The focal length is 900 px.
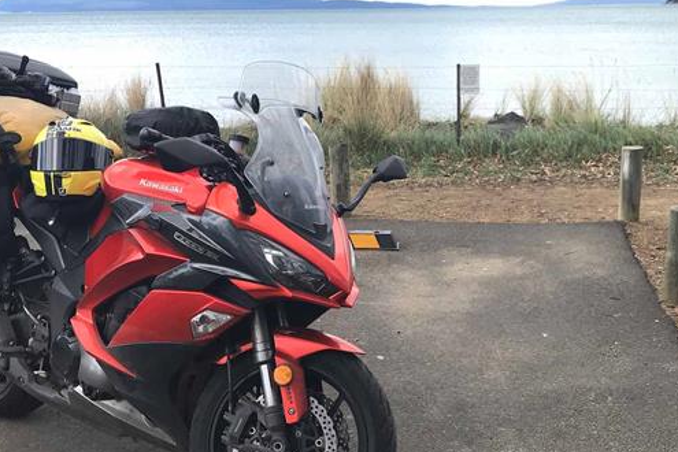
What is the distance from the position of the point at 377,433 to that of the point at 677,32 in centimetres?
6331

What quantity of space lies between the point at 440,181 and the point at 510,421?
570 cm

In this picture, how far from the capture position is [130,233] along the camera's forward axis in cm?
315

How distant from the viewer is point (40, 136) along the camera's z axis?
3.35 meters

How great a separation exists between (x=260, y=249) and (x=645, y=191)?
271 inches

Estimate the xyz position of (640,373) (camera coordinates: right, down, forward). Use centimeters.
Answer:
(150, 74, 439)

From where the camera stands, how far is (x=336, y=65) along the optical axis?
13756 mm

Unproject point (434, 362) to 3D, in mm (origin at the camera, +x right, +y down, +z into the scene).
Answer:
(503, 713, 4682)

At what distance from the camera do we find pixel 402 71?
1360cm

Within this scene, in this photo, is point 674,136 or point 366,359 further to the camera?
point 674,136

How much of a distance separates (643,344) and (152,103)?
469 inches

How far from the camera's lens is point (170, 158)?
9.90 ft

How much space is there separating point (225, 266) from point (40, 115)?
122cm

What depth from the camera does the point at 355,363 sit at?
293 centimetres

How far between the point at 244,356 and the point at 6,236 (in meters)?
1.31

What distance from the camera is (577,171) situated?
9751 mm

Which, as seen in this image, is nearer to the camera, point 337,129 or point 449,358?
point 449,358

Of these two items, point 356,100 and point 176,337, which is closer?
point 176,337

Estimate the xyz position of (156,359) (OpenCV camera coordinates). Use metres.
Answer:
(-0.61, 0.45, 3.09)

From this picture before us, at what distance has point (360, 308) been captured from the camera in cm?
550

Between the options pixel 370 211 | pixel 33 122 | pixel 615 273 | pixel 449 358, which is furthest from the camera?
pixel 370 211

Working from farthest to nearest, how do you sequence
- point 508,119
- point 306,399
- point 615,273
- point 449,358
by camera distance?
point 508,119 > point 615,273 > point 449,358 > point 306,399

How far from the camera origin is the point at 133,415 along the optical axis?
325 centimetres
